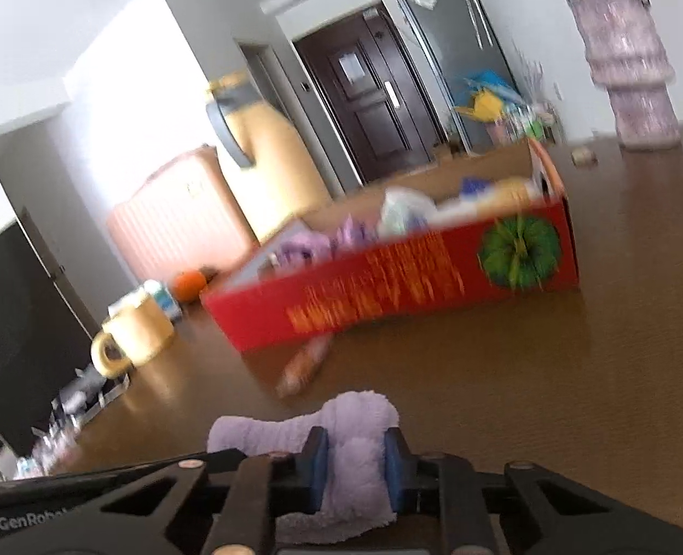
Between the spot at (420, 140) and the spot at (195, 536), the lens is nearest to the spot at (195, 536).
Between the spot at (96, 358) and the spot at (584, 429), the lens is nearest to the spot at (584, 429).
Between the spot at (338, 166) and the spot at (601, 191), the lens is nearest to the spot at (601, 191).
